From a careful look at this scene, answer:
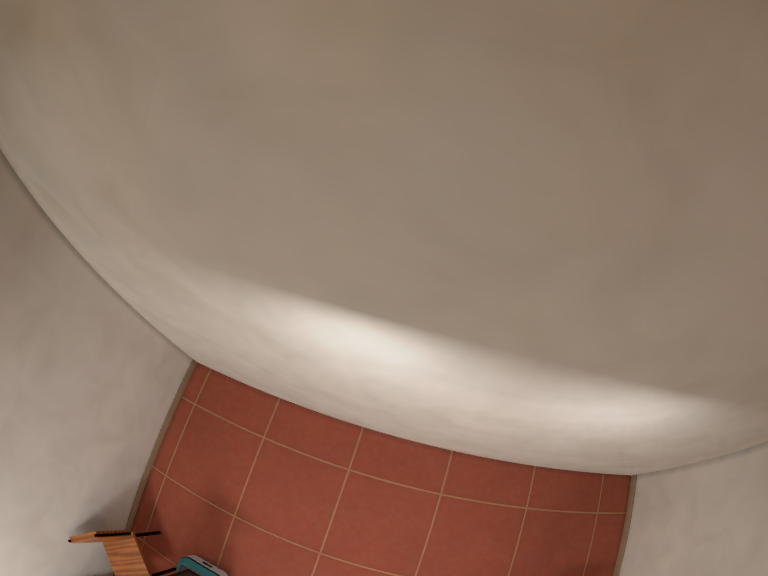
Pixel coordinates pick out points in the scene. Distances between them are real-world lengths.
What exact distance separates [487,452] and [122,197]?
2.660m

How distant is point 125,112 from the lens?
1.450ft

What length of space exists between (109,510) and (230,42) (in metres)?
3.430

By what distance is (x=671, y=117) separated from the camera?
230 millimetres

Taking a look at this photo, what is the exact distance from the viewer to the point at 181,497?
7.112 ft

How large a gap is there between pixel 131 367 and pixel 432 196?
106.44 inches

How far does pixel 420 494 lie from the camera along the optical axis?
7.672ft

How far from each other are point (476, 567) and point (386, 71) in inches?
123.72

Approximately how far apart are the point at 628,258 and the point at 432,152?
1.143ft

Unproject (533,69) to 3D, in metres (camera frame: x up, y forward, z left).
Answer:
(0.227, 0.264, -0.155)

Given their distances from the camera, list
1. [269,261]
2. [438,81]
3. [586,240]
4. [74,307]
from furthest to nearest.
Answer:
[74,307] > [269,261] > [586,240] > [438,81]

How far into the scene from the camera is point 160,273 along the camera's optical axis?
1100mm

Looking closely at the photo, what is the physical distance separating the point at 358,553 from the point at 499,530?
46.94 inches

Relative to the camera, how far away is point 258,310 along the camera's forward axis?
1.050 metres

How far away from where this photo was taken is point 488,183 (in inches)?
16.06

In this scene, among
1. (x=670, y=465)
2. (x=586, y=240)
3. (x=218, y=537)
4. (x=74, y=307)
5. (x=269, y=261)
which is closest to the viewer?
(x=586, y=240)

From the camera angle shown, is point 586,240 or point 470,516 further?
point 470,516

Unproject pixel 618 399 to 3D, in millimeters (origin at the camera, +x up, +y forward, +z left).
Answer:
(-368, 847, -773)

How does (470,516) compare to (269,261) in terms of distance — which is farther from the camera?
(470,516)

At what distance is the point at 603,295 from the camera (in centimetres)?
50.4

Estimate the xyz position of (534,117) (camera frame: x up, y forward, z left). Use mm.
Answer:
(192, 309, -170)

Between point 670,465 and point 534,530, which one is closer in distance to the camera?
point 670,465

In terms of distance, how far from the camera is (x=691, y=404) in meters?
0.743
